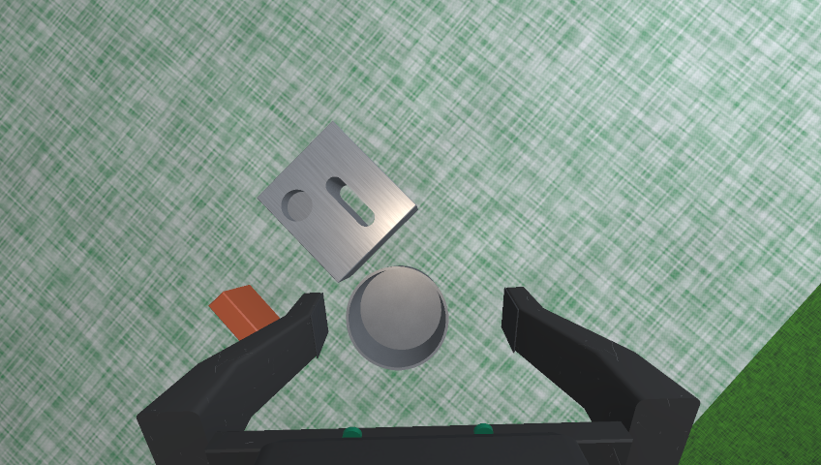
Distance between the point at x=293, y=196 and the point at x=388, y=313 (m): 0.11 m
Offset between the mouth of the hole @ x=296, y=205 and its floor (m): 0.01 m
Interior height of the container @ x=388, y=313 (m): 0.03 m
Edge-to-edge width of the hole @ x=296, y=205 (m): 0.02 m
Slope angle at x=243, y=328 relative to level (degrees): 0°
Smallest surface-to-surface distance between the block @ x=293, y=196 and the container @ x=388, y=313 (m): 0.01 m
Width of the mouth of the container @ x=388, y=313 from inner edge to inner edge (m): 0.07 m
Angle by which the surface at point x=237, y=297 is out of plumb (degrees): 0°
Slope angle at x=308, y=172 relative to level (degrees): 0°
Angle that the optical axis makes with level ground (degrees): 86°
